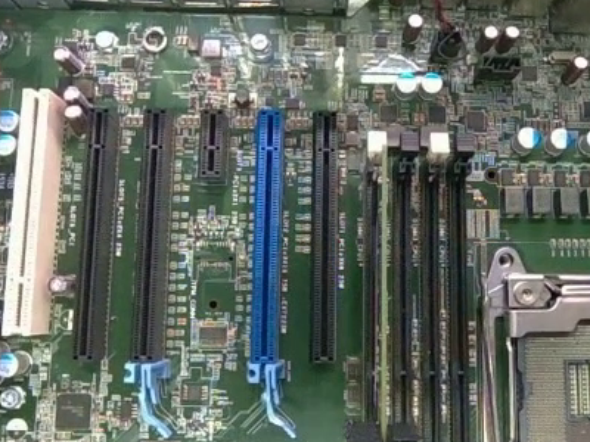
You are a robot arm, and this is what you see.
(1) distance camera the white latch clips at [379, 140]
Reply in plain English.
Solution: Maybe 202 mm.
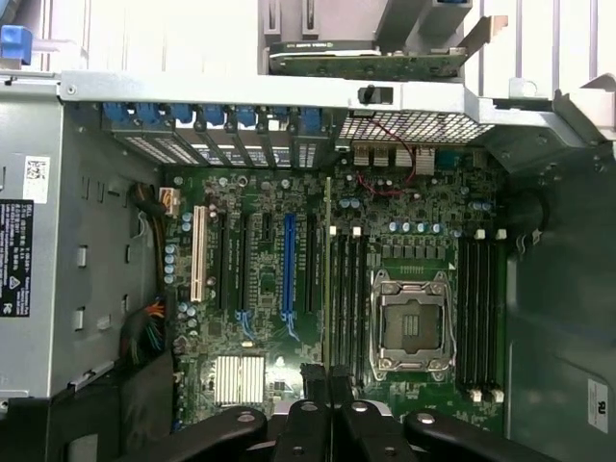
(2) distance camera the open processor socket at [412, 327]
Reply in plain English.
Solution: Maybe 353 mm.
